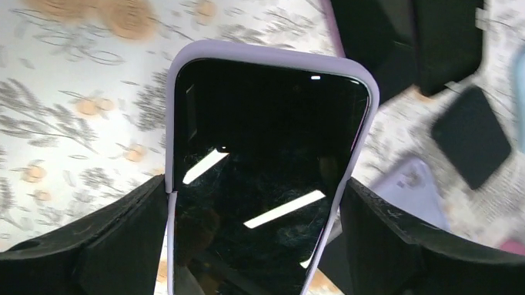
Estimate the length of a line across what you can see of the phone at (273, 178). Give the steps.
Real span ≈ 7.2 cm
Edge pixels: (165, 171), (345, 183)
Apparent span = sqrt((345 - 165)^2 + (183 - 171)^2) = 180 px
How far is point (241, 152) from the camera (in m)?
0.13
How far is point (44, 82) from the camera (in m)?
0.21
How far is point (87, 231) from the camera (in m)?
0.08
